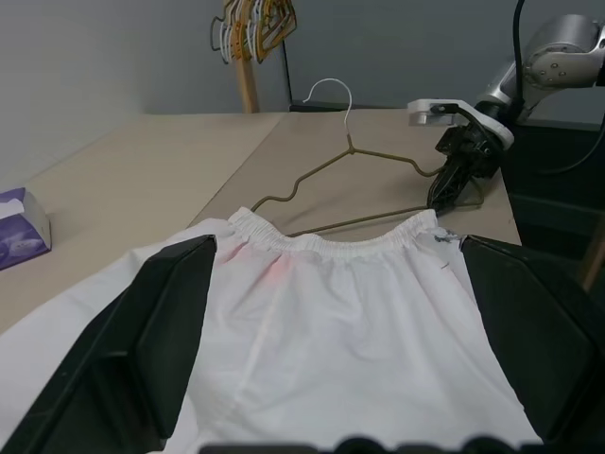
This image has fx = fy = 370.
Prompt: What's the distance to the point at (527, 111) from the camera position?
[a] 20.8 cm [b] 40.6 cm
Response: [b]

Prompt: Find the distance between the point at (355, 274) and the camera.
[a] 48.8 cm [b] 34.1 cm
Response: [b]

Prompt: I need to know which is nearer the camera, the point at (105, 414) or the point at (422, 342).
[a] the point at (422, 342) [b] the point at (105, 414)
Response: [b]

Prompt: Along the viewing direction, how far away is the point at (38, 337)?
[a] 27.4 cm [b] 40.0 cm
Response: [a]

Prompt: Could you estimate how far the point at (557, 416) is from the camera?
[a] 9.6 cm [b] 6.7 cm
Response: [b]

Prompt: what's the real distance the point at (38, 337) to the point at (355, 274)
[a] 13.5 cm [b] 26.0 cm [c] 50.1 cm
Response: [b]

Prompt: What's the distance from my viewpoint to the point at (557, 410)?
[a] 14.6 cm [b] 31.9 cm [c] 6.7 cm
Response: [c]

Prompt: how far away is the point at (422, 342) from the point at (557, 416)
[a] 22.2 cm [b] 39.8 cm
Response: [a]

